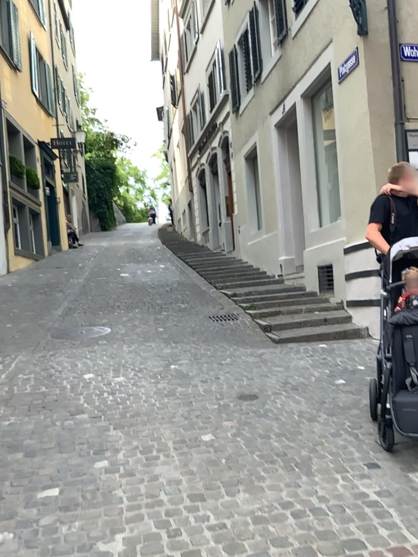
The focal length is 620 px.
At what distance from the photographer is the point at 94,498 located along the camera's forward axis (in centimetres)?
318

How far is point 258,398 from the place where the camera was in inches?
186

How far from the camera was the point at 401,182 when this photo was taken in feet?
15.9

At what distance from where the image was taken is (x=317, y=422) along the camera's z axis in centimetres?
416

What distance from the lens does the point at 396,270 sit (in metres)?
4.24

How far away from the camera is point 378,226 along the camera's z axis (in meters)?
4.78

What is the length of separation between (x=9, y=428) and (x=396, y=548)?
2842 mm

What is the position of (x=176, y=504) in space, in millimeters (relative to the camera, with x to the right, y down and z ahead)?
(-161, 1123, 3071)

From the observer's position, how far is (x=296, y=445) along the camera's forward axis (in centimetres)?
376

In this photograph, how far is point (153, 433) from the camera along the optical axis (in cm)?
408

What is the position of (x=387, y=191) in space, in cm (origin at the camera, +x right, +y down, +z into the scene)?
(137, -67, 477)

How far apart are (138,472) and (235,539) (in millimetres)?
920

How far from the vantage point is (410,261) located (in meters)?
4.22

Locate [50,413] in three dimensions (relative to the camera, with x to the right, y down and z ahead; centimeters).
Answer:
(-118, 101, 466)
